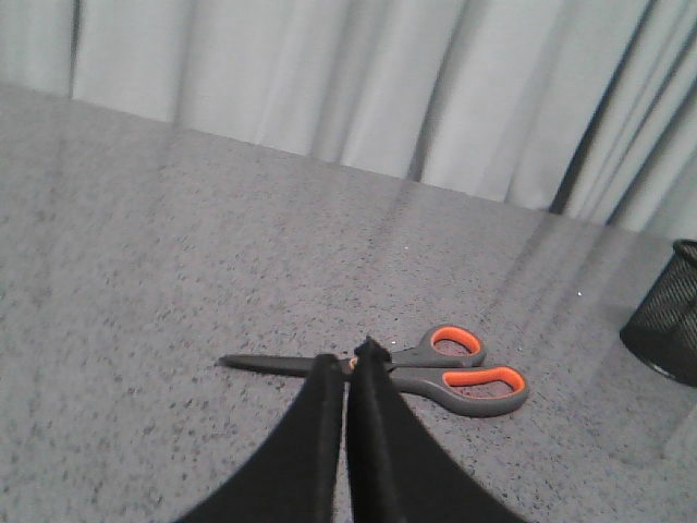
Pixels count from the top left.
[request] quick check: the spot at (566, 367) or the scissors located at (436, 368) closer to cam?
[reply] scissors located at (436, 368)
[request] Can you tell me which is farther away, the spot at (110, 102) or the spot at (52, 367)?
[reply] spot at (110, 102)
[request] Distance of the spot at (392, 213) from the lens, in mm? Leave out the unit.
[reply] 587
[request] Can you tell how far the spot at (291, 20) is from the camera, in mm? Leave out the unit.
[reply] 546
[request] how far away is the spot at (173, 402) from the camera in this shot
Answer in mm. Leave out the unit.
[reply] 268
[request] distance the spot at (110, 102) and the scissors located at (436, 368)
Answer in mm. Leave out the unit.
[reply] 437
